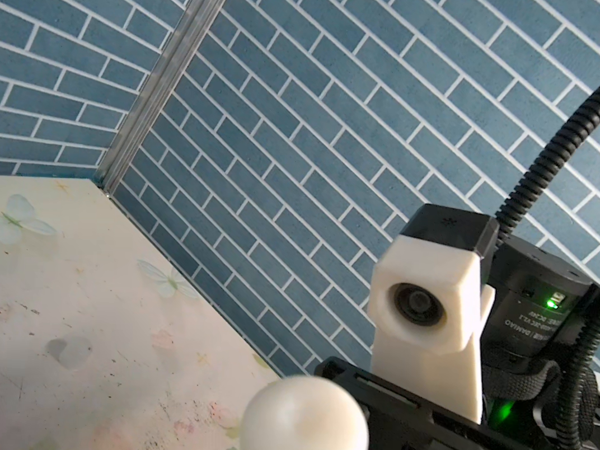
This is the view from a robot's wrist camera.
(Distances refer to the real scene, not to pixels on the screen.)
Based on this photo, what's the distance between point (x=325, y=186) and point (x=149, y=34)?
15.0 in
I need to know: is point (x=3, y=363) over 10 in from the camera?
yes
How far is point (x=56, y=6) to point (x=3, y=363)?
16.4 in
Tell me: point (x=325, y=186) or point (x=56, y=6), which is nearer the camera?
point (x=56, y=6)
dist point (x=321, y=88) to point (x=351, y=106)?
2.4 in
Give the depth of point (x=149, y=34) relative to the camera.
26.0 in
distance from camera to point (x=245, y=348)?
25.5 in
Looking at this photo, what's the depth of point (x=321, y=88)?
26.1 in
